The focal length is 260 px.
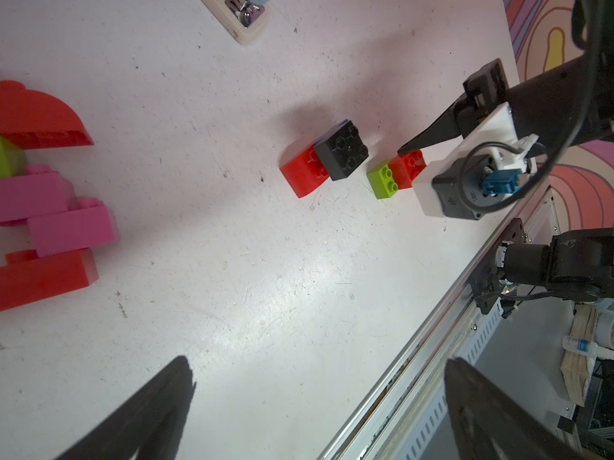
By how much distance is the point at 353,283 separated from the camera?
276mm

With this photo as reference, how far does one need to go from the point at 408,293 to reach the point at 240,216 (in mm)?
229

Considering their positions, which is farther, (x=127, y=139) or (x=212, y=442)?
(x=212, y=442)

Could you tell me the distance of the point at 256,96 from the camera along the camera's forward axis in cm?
22.1

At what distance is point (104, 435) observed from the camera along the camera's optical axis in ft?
0.209

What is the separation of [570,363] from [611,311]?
0.635 ft

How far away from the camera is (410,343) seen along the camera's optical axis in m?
0.325

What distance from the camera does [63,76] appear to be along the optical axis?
15.9 centimetres

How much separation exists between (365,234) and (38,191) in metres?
0.252

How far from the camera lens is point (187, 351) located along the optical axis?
19.3 cm

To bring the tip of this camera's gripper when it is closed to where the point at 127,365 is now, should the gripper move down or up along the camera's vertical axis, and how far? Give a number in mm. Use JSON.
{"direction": "down", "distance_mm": 34}

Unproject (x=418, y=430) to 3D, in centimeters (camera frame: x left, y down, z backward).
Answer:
(-14.2, 23.8, -32.5)

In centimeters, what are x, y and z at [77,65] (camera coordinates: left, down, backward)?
(14.2, -9.6, -16.2)

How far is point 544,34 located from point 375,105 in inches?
18.79

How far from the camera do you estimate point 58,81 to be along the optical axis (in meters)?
0.158

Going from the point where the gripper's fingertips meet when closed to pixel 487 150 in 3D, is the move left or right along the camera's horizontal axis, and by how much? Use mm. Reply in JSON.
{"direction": "right", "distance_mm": 116}

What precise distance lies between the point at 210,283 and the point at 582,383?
2.831 ft

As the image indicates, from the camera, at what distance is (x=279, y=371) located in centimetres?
23.1

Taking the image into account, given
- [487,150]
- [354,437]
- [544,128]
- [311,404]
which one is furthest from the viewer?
[354,437]

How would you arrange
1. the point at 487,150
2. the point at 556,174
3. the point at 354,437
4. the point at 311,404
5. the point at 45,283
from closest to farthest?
the point at 45,283 < the point at 487,150 < the point at 311,404 < the point at 354,437 < the point at 556,174

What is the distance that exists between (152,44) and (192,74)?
0.094ft

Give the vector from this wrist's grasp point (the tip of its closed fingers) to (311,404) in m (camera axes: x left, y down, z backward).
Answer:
(-0.001, 0.106, -0.152)

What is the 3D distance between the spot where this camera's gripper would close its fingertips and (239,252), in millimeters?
134

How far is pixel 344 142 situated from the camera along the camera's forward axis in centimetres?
20.1

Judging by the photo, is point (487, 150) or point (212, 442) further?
point (212, 442)

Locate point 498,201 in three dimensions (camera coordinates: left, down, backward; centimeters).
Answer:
(-13.1, -1.9, -17.2)

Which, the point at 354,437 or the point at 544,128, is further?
the point at 354,437
